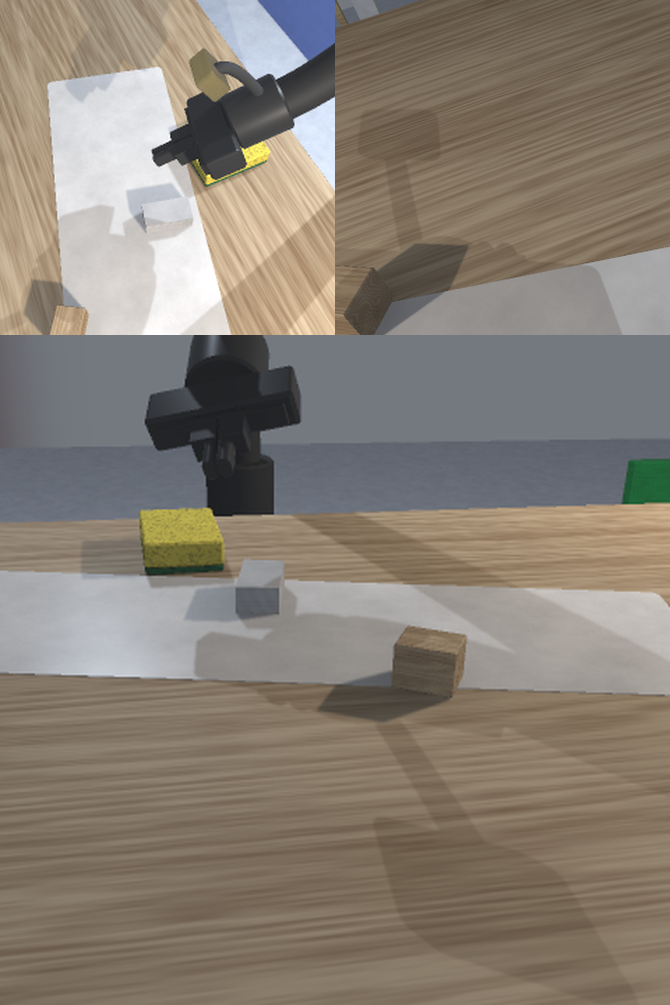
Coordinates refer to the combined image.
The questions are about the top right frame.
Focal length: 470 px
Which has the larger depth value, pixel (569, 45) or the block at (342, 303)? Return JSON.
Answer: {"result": "pixel (569, 45)"}
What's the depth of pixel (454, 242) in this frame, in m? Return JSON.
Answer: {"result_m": 0.363}
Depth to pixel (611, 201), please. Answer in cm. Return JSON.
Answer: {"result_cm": 35.0}
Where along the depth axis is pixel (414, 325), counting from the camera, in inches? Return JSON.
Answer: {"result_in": 12.2}
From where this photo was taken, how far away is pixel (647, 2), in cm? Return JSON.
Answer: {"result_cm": 61.9}
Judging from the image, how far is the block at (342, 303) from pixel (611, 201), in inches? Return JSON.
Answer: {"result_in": 7.8}
